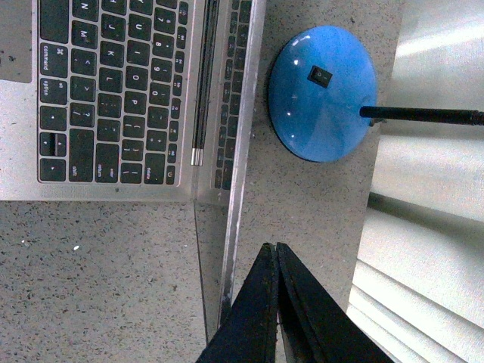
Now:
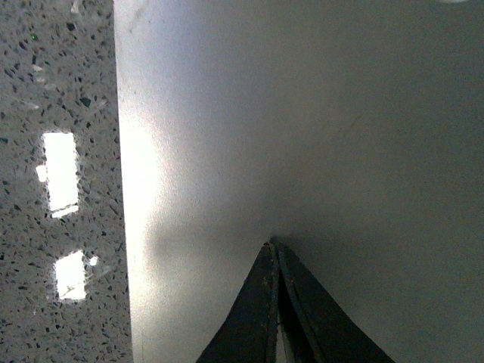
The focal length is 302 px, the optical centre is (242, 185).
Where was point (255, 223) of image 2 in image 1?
out of view
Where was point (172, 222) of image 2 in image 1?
out of view
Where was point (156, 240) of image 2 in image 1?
out of view
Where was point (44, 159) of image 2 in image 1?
out of view
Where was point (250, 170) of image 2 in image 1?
out of view
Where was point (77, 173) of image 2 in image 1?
out of view
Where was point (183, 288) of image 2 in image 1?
out of view
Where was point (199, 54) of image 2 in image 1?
out of view
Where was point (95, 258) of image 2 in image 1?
out of view
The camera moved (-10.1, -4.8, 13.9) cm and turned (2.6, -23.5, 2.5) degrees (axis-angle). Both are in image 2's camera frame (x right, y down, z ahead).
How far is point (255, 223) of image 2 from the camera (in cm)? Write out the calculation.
Same point in image 1: out of view, so can't triangulate
Depth ≈ 10.4 cm
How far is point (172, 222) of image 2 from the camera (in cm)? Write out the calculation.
Same point in image 1: out of view, so can't triangulate
Depth ≈ 10.6 cm
